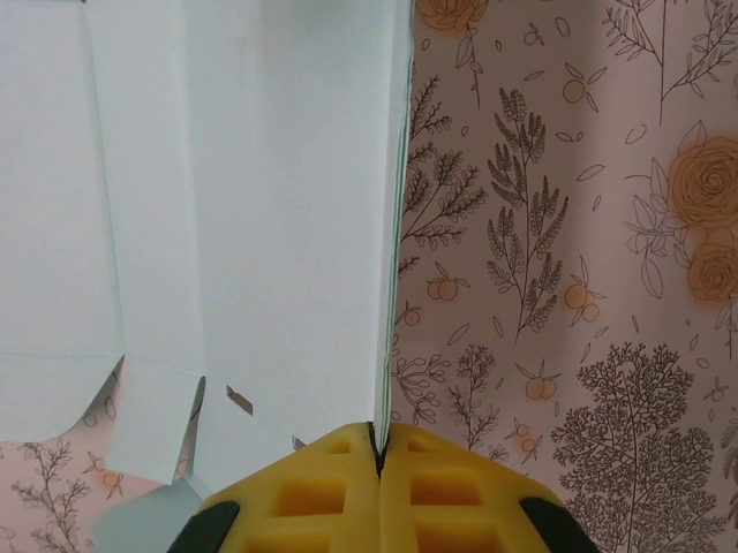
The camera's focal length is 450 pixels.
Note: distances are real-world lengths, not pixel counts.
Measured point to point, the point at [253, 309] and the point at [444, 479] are 9.6 centimetres apart.
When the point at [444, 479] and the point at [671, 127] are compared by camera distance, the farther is the point at [671, 127].
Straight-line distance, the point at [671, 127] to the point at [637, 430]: 14.5 centimetres.
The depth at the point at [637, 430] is 22.3 centimetres.
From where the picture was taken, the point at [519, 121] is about 18.9 centimetres away.
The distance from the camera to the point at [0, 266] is 17.4 centimetres.
